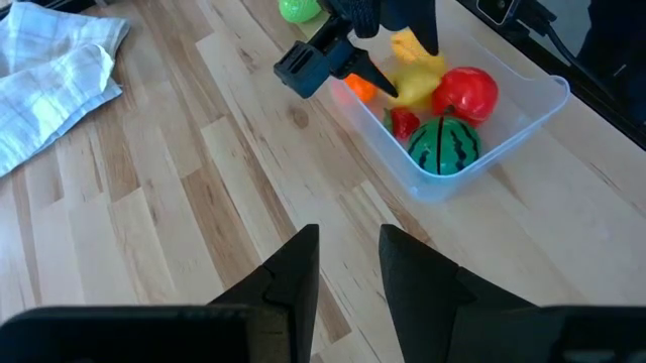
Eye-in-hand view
- What does the small watermelon at (x=445, y=141) measure across in cm?
- It measures about 5.4 cm.
